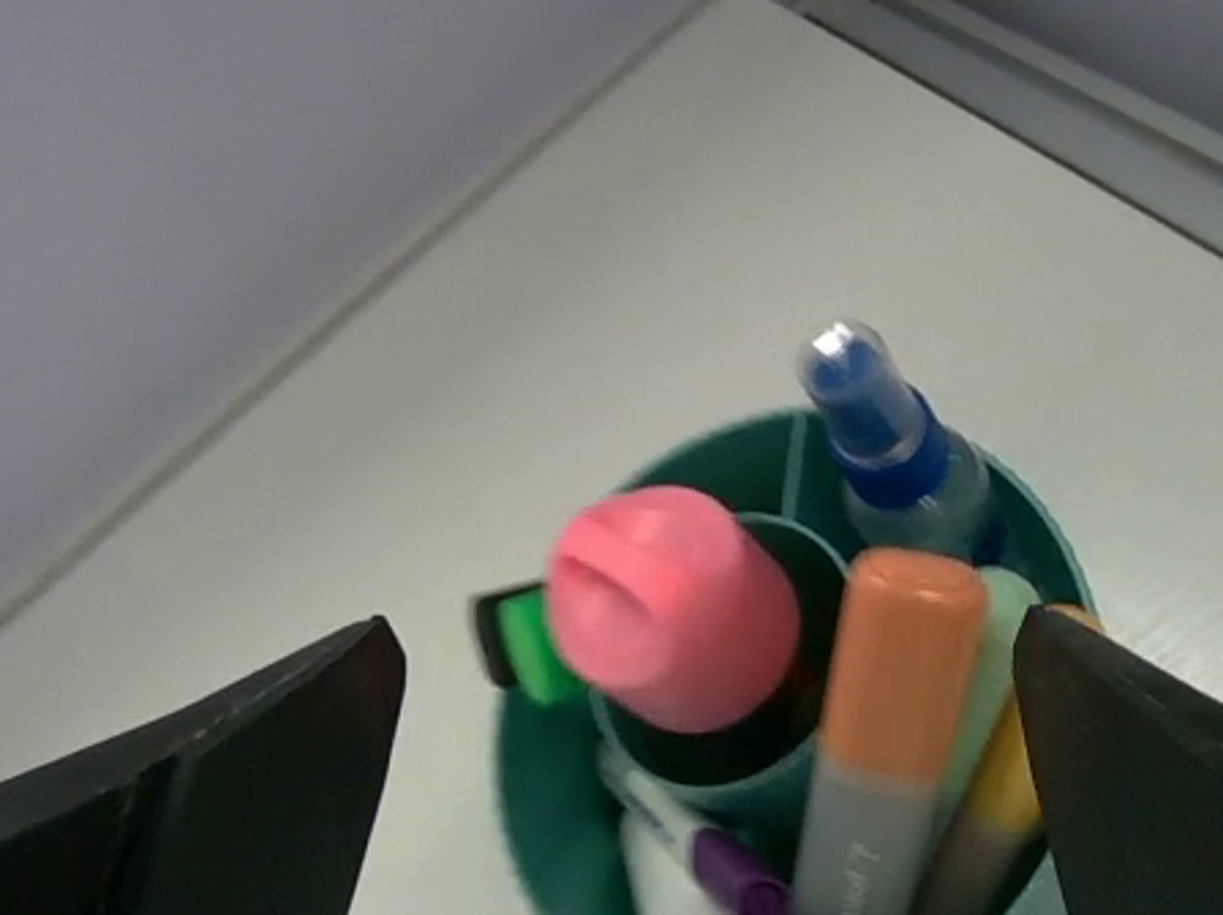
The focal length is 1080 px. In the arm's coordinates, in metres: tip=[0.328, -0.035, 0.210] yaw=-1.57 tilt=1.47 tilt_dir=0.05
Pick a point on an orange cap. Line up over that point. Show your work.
Orange cap: pixel (911, 624)
Going straight down, the gripper lands at: (874, 790)
Gap right in the picture: about 0.017 m
Gap up in the picture: about 0.021 m
Picture right, in the arm's axes = (cos(yaw), sin(yaw)) = (cos(-1.57), sin(-1.57)) = (0.001, -1.000)
Picture up, in the arm's axes = (-sin(yaw), cos(yaw)) = (1.000, 0.001)
Move = gap right * picture right + gap up * picture up = 0.017 * (0.001, -1.000) + 0.021 * (1.000, 0.001) = (0.021, -0.017) m
Goal = tip + move = (0.328, -0.035) + (0.021, -0.017) = (0.349, -0.052) m
Distance to move = sqrt(0.021^2 + (-0.017)^2) = 0.027 m
Already lined up (within 0.02 m)? 0.027 >= 0.02, so no
